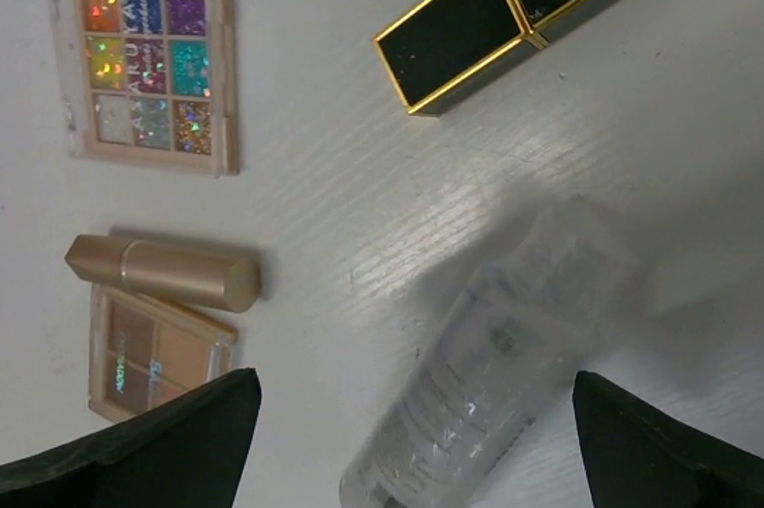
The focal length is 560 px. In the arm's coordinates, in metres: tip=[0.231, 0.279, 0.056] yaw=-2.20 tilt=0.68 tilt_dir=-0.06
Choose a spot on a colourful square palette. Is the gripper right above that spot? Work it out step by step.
Colourful square palette: at (154, 100)
Where the gripper would land: (468, 338)
Gap right in the picture ≈ -0.123 m
Gap up in the picture ≈ 0.077 m
Picture right, in the arm's axes = (cos(yaw), sin(yaw)) = (cos(-2.20), sin(-2.20)) = (-0.589, -0.808)
Picture up, in the arm's axes = (-sin(yaw), cos(yaw)) = (0.808, -0.589)
Move = gap right × picture right + gap up × picture up = -0.123 × (-0.589, -0.808) + 0.077 × (0.808, -0.589) = (0.135, 0.054) m
New position = tip + move = (0.231, 0.279) + (0.135, 0.054) = (0.366, 0.333) m
Length of the move = √(0.135² + 0.054²) = 0.145 m
Lined up (within 0.02 m)? 0.145 ≥ 0.02, so no
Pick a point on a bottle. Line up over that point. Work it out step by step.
Bottle: at (540, 306)
Where the gripper would land: (468, 338)
Gap right in the picture ≈ 0.024 m
Gap up in the picture ≈ 0.015 m
Picture right, in the arm's axes = (cos(yaw), sin(yaw)) = (cos(-2.20), sin(-2.20)) = (-0.589, -0.808)
Picture up, in the arm's axes = (-sin(yaw), cos(yaw)) = (0.808, -0.589)
Move = gap right × picture right + gap up × picture up = 0.024 × (-0.589, -0.808) + 0.015 × (0.808, -0.589) = (-0.002, -0.028) m
New position = tip + move = (0.231, 0.279) + (-0.002, -0.028) = (0.229, 0.251) m
Length of the move = √((-0.002)² + (-0.028)²) = 0.028 m
Lined up before moving (within 0.02 m)? 0.028 ≥ 0.02, so no
